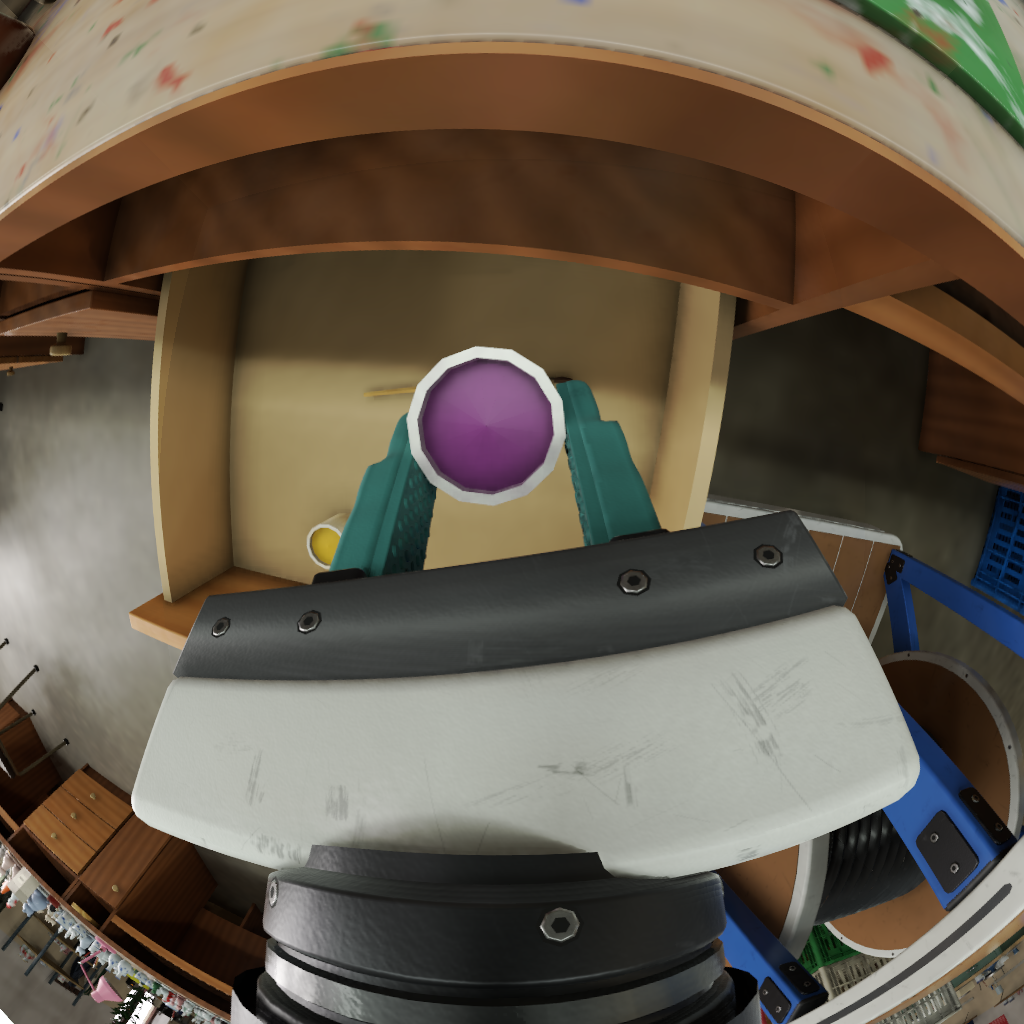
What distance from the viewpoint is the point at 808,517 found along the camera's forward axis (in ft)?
2.290

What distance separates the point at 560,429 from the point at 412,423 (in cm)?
4.1

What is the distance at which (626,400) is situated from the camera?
0.379 m

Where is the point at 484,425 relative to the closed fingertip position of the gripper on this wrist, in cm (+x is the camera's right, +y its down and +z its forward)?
(-0.2, 0.7, -2.7)

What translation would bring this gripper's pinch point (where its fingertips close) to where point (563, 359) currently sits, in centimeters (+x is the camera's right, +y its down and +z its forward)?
(5.0, -10.2, 22.5)

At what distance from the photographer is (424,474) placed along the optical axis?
0.130 metres

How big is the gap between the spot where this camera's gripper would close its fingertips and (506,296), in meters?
0.268

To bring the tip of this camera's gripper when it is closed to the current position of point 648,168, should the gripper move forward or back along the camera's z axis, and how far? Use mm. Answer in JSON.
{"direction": "forward", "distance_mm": 34}

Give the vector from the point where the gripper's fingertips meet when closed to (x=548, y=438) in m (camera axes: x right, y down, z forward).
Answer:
(0.015, 0.010, -0.025)

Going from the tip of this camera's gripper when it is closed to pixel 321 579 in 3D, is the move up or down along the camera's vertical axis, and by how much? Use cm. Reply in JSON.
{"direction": "down", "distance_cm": 4.5}

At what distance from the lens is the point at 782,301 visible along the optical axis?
194 millimetres

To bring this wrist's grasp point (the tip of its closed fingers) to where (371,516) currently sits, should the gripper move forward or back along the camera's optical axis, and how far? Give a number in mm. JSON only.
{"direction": "back", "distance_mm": 45}

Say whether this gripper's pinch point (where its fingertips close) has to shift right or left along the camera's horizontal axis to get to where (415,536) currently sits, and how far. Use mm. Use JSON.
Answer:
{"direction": "left", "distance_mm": 19}

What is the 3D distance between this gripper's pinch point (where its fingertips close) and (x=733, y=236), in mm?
174

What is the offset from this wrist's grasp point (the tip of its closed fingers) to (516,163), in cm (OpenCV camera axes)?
(0.8, -15.4, 3.9)

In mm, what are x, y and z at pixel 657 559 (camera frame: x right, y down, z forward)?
(21, 7, 62)

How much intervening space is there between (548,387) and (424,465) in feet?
0.132

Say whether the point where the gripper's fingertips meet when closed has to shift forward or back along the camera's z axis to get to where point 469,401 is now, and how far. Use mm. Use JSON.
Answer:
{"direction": "back", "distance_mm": 27}

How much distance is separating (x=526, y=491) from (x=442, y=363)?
4.2 centimetres

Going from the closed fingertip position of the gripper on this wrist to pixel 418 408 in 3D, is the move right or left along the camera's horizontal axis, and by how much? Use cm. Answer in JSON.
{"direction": "left", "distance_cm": 2.1}
